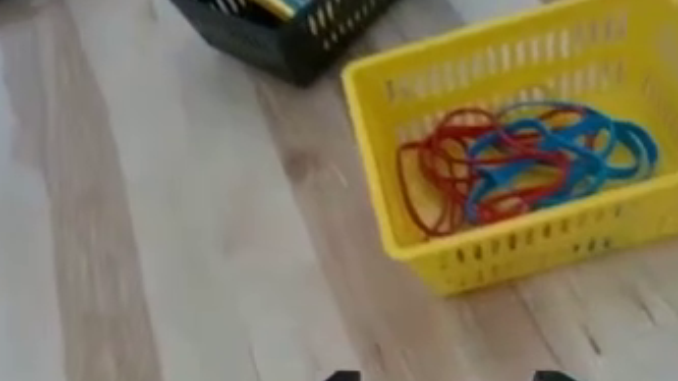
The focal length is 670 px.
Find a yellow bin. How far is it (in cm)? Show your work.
Position in the image: (615, 49)
Endpoints: (536, 9), (602, 251)
Size in the image = √((602 − 536)² + (251 − 9)²) = 251 px
Real size ≈ 11.5 cm
Distance = focal length × real size / size in the image = 670 × 11.5 / 251 = 30.7 cm
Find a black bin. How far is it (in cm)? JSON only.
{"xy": [290, 47], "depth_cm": 35.0}
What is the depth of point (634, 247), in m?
0.29
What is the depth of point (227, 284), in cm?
32.6
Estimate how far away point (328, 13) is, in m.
0.36
